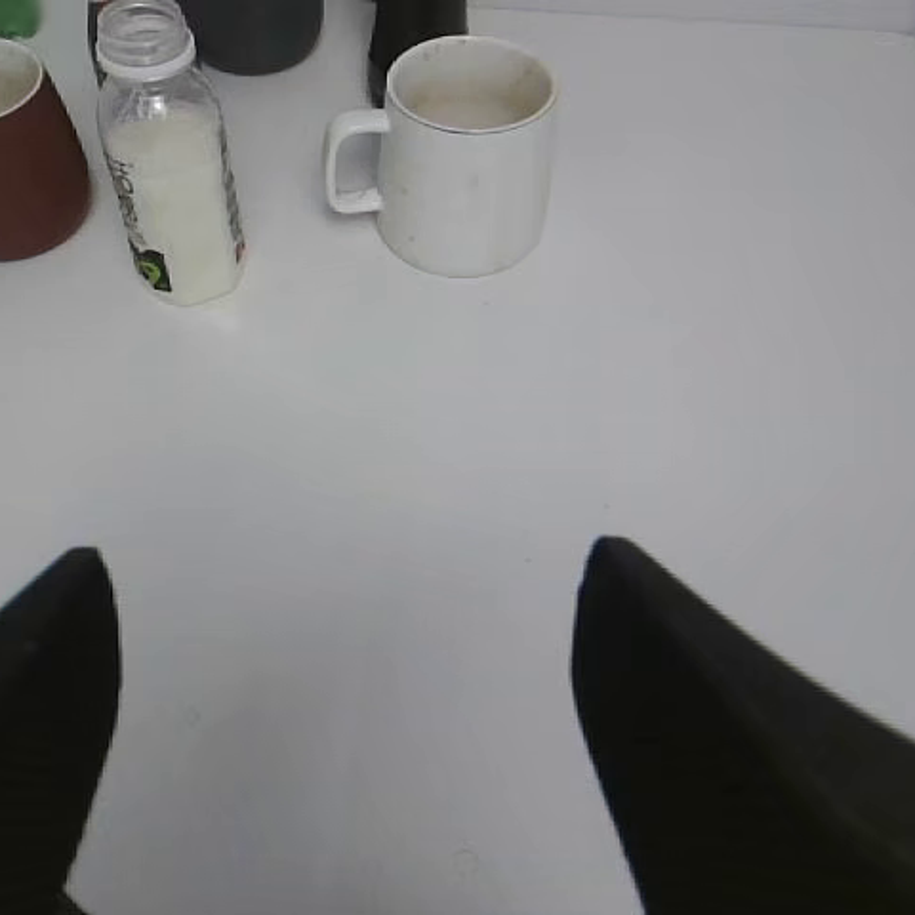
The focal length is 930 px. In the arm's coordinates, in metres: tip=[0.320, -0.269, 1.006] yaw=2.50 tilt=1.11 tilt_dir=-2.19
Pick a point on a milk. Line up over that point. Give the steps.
Milk: at (170, 161)
Going straight down, the gripper lands: below the picture
Offset right in the picture ≈ -0.077 m
Offset up in the picture ≈ 0.282 m
Picture right, in the arm's axes = (cos(yaw), sin(yaw)) = (cos(2.50), sin(2.50)) = (-0.801, 0.598)
Picture up, in the arm's axes = (-sin(yaw), cos(yaw)) = (-0.598, -0.801)
Move = offset right × picture right + offset up × picture up = -0.077 × (-0.801, 0.598) + 0.282 × (-0.598, -0.801) = (-0.107, -0.272) m
Target = tip + move = (0.320, -0.269) + (-0.107, -0.272) = (0.213, -0.541) m
Distance to move = √((-0.107)² + (-0.272)²) = 0.292 m
Lined up before the move (within 0.02 m)? 0.292 ≥ 0.02, so no
